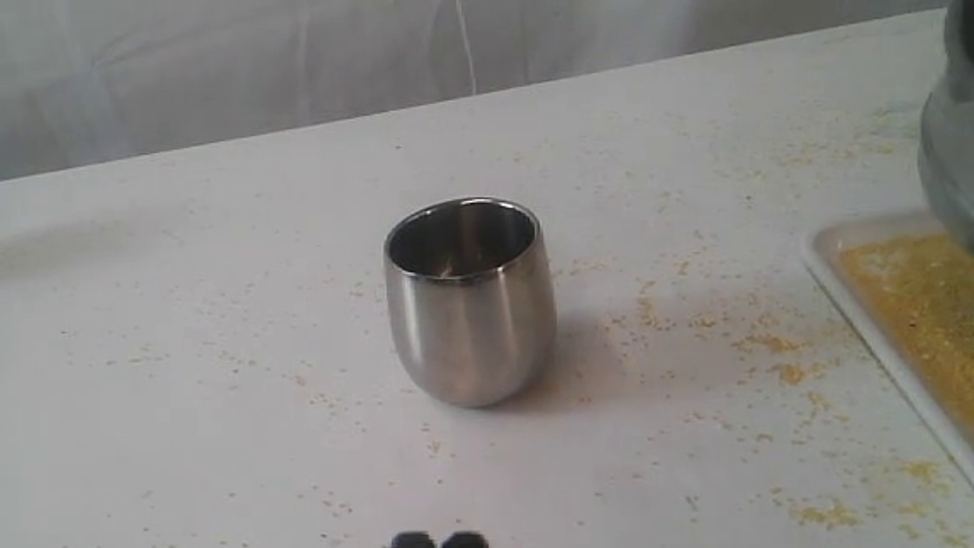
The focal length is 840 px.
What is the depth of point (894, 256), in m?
0.414
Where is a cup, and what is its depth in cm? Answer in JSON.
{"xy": [469, 302], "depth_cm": 32.9}
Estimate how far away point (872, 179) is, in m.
0.480
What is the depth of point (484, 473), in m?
0.342
